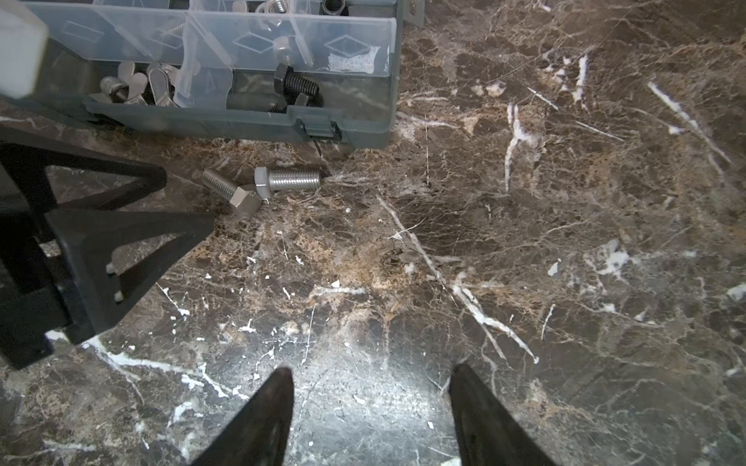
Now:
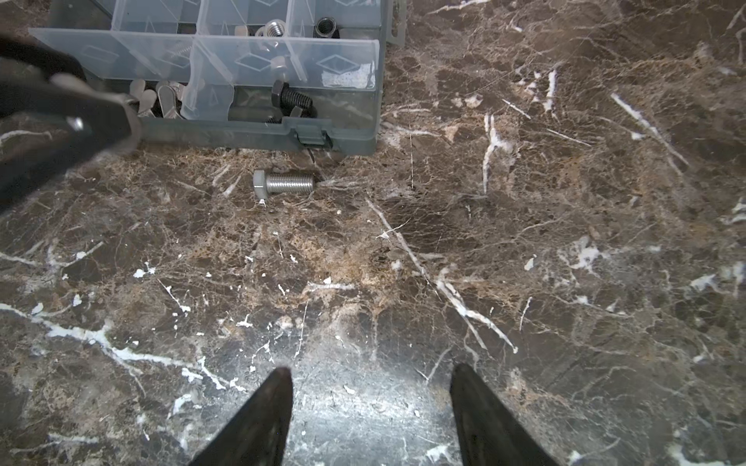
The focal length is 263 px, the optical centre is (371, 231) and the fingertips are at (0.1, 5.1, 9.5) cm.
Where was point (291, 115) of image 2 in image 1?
[296, 103]
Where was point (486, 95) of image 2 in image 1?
[509, 83]
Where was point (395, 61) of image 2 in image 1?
[410, 43]
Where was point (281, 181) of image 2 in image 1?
[285, 177]
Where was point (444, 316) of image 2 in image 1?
[460, 324]
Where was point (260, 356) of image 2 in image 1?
[264, 363]
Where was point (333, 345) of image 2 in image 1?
[342, 353]
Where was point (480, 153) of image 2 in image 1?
[501, 148]
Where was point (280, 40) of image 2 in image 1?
[284, 18]
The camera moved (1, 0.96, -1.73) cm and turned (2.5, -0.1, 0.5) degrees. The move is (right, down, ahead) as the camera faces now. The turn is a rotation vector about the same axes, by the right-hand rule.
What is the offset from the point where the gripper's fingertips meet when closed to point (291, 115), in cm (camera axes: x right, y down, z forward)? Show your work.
Same point in image 1: (296, 103)
Lens distortion: small
Corrected for the turn = (296, 103) rotated by (-2.5, 0.1, -0.5) degrees = (297, 118)
Disparity in x = 297 - 291 = 6 px, too small to triangulate
Depth ~ 22.7 cm
Right of the camera ~ -6.9 cm
Down from the camera ~ -9.4 cm
From the fingertips = (right, down, depth) - fingertips = (-6.9, -9.4, 22.7) - (0.1, 5.1, 9.5) = (-7.0, -14.5, 13.2) cm
Between the fingers? no
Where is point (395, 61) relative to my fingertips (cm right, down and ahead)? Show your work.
Same point in image 1: (410, 43)
Lens distortion: small
Corrected for the turn = (410, 43) rotated by (-2.5, 0.1, -0.5) degrees = (408, 59)
Disparity in x = 408 - 395 = 13 px
Pixels from centre = 408 - 371 = 37 px
Depth = (focal length * move right - pixels from centre * move ahead) / disparity = (263 * 1 - 37 * (-1.73)) / 13 = (263 - (-64.01)) / 13 = 327.01 / 13 = 25.2 cm
Right of the camera ~ 2.3 cm
Down from the camera ~ -15.2 cm
From the fingertips = (right, down, depth) - fingertips = (2.3, -15.2, 25.2) - (0.1, 5.1, 9.5) = (2.2, -20.3, 15.7) cm
Between the fingers? no
